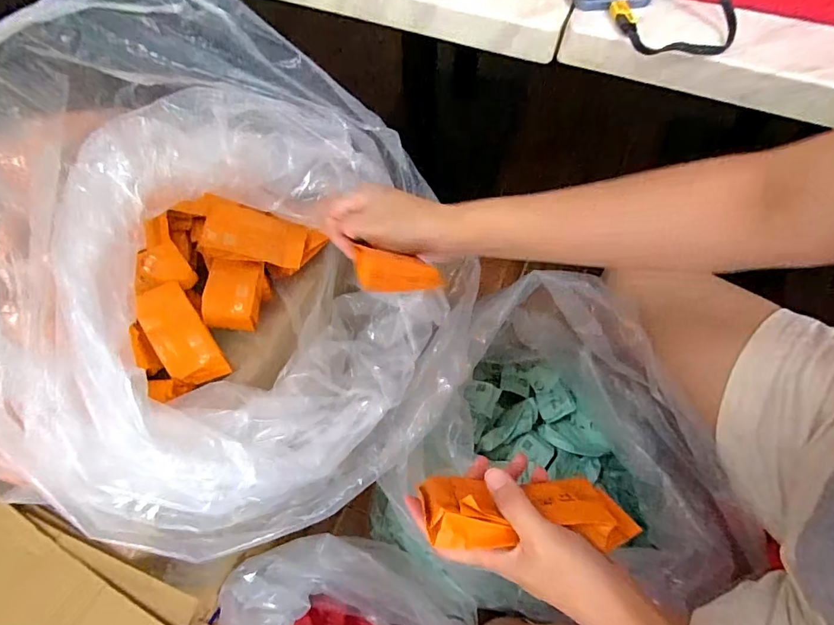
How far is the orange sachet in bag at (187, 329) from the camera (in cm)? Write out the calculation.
Edge pixels: (148, 288), (207, 383)
Real span: about 12.1 cm
Span in the image = sqrt((207 - 148)^2 + (383 - 288)^2) = 112 px
Focal length: about 460 px
Depth = focal length * real span / span in the image = 460 * 12.1 / 112 = 49.7 cm
